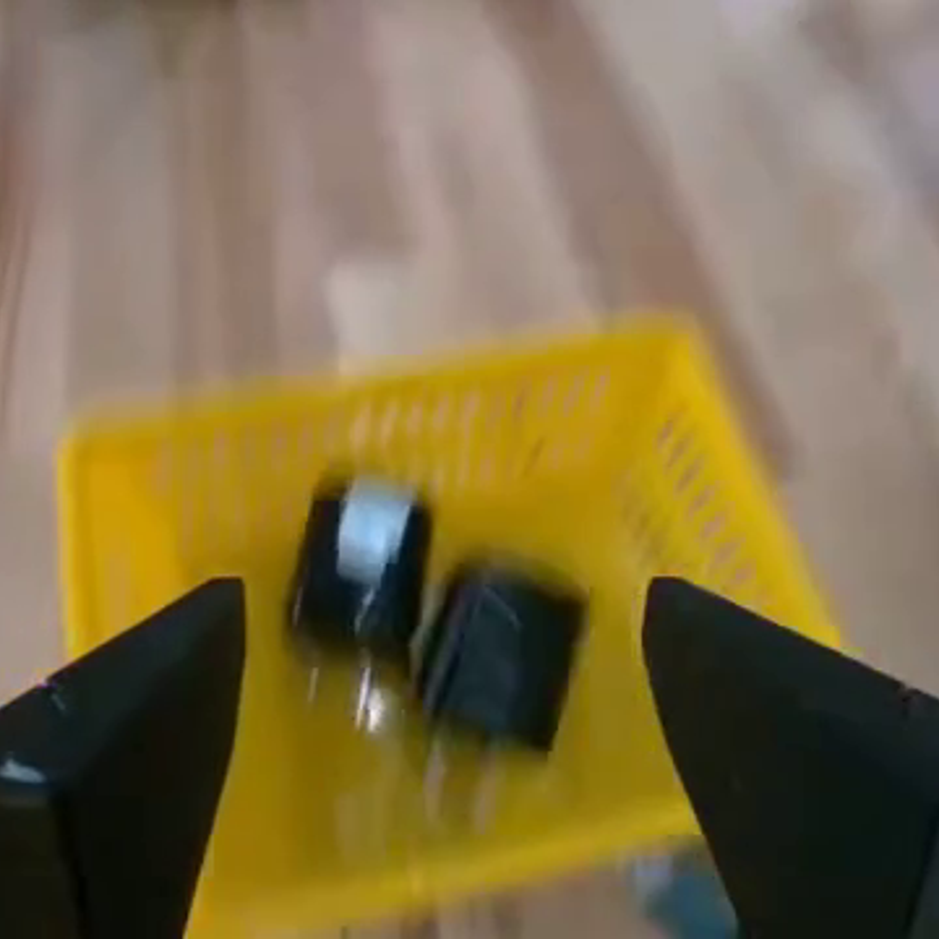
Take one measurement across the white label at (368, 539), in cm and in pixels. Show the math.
True size ≈ 2.8 cm
Opposite edges: (358, 581), (383, 482)
Apparent size = √((383 - 358)² + (581 - 482)²) = 102 px
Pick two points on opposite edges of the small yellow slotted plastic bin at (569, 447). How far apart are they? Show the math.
True size ≈ 11.6 cm
Opposite edges: (406, 375), (495, 886)
Apparent size = √((495 - 406)² + (886 - 375)²) = 519 px
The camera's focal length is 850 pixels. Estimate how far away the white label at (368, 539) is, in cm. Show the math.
Distance from the camera = focal length × true size / apparent size = 850 × 2.8 / 102 = 23.3 cm
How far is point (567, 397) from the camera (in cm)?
22.3
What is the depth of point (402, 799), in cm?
21.4
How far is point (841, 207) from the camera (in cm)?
32.0
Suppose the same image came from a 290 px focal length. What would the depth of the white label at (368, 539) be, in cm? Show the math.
Distance from the camera = focal length × true size / apparent size = 290 × 2.8 / 102 = 8.0 cm
